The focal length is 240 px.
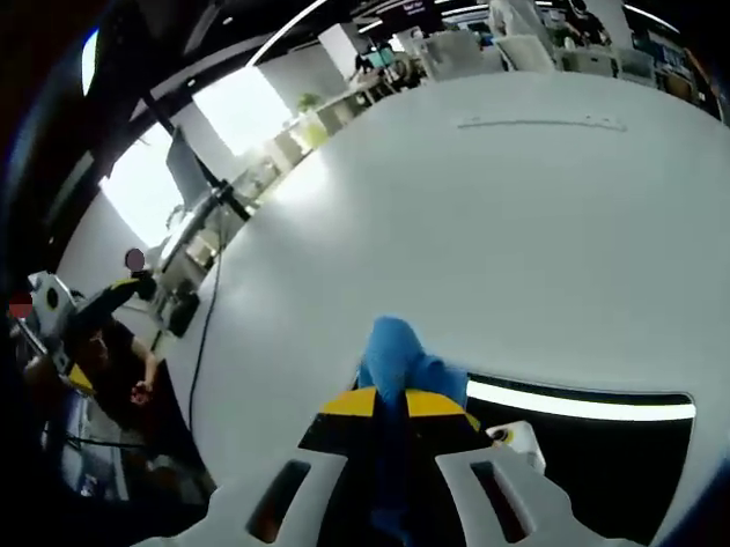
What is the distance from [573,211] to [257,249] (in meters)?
0.435

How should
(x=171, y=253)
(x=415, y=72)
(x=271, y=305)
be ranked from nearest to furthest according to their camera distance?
(x=271, y=305)
(x=171, y=253)
(x=415, y=72)

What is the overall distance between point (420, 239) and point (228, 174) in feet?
15.666

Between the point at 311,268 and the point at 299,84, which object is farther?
the point at 299,84

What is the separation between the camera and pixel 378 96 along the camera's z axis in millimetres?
3260

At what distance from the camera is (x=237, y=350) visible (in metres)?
0.245

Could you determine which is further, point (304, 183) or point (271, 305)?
point (304, 183)

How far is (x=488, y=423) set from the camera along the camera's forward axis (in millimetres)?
95

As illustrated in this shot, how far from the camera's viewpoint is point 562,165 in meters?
0.175

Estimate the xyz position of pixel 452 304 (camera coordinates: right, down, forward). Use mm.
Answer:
(59, 21, 156)

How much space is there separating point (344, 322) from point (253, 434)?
0.133 metres

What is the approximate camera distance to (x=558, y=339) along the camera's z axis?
104mm

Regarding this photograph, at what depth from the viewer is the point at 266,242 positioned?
1.271ft

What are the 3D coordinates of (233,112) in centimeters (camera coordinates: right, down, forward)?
(-261.3, -312.0, 347.6)

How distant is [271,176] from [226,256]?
4.542m

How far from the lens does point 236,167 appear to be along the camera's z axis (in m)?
3.832

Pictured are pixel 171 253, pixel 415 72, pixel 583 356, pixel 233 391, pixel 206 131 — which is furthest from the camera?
pixel 206 131

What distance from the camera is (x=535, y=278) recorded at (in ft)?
0.438

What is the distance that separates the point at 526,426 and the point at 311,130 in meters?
4.135

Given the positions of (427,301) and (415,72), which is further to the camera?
(415,72)

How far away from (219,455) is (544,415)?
0.909 ft

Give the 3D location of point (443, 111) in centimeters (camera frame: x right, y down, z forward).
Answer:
(16.2, -34.9, 42.0)

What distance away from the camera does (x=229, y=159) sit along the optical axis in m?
3.712
